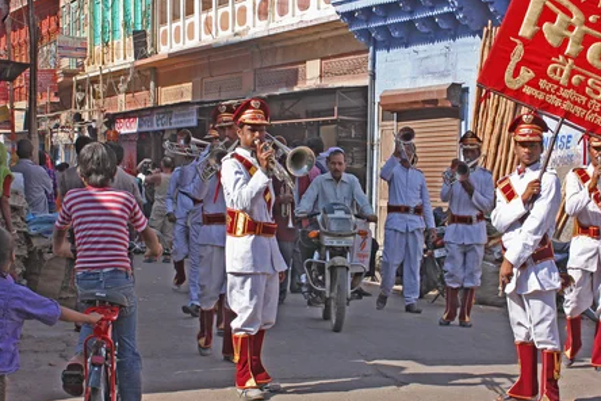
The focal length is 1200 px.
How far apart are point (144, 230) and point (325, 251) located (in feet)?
18.7

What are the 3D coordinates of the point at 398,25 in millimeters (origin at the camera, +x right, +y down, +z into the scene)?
(1840, -3288, 22477)

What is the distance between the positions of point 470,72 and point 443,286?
20.7ft

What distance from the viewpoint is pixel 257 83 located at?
93.3 feet

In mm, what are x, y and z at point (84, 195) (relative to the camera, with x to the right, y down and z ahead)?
(-1211, -27, 6791)

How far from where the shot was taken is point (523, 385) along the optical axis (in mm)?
8400

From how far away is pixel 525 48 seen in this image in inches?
359

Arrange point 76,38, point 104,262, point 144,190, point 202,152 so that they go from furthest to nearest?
point 76,38
point 144,190
point 202,152
point 104,262

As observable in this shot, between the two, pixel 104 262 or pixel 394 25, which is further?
pixel 394 25

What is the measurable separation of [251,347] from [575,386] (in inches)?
101

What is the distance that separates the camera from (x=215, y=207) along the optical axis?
1046cm

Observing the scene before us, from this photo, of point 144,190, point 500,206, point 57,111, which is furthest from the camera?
point 57,111

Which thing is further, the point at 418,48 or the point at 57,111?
the point at 57,111

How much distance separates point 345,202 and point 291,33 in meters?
13.9

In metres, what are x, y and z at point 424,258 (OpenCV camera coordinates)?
(1.62, 0.75, 15.71)

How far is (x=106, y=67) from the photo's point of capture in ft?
125

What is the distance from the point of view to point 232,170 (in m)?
8.62

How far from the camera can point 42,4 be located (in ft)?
152

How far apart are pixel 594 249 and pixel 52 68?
1334 inches

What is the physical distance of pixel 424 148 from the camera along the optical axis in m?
22.2

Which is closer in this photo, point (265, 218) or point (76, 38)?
point (265, 218)

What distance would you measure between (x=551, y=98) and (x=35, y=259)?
617 centimetres

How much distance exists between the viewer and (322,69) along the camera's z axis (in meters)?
25.7
